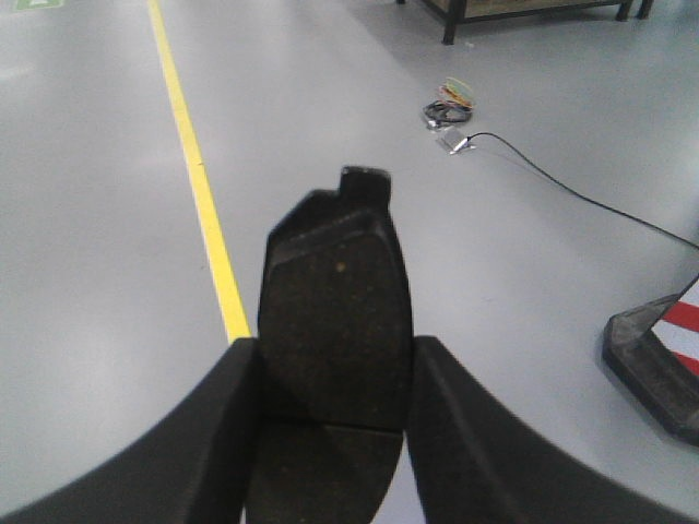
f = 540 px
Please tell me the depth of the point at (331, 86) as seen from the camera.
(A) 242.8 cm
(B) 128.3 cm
(A) 242.8 cm
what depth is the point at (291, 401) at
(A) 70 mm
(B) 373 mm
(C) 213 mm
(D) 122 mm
(D) 122 mm
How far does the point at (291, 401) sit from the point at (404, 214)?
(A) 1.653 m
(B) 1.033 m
(A) 1.653 m
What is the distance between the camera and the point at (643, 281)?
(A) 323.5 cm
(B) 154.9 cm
(B) 154.9 cm
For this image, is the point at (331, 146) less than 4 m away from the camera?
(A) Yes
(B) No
(A) Yes
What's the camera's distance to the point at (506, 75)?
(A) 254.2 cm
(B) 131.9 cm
(A) 254.2 cm
